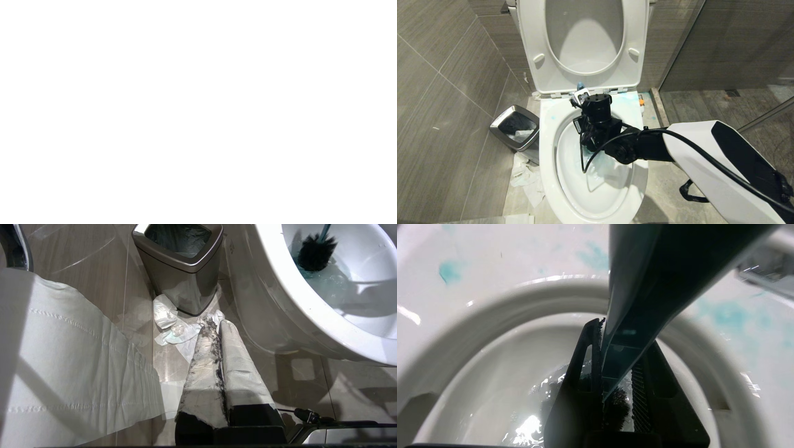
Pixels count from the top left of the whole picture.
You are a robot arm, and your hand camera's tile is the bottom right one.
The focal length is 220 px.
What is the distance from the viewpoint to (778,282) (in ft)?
0.562

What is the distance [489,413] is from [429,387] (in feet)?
0.265

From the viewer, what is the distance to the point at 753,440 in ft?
0.555

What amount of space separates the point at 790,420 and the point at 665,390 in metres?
0.147

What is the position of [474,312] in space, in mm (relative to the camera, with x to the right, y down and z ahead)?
(-87, -17, 157)

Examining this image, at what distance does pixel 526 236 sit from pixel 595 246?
0.174 ft

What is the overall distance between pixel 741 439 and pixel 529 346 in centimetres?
20.9

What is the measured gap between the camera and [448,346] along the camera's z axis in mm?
162

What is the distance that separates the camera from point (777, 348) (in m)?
0.169

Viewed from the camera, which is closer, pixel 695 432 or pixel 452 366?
pixel 695 432

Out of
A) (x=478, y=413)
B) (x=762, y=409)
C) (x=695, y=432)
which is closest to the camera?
(x=695, y=432)

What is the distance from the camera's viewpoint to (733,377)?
16.8 centimetres

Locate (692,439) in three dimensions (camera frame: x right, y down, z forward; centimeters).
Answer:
(3.0, 3.2, 6.7)

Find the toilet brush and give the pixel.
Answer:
(629, 327)

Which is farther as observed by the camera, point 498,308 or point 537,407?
point 537,407

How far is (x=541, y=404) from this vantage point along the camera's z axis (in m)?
0.286

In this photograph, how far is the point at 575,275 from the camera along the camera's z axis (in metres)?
0.166

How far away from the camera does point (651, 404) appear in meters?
0.078
